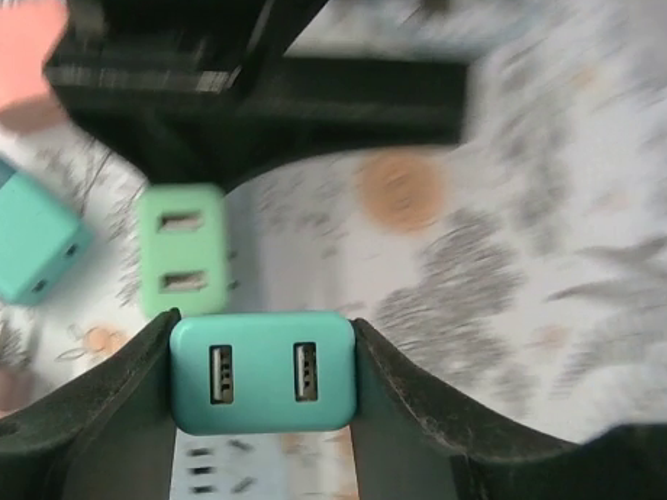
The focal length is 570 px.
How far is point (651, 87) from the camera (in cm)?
28.1
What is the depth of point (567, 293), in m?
0.256
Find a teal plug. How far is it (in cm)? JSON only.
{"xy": [263, 373], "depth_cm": 12.1}
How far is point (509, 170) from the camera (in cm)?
26.4
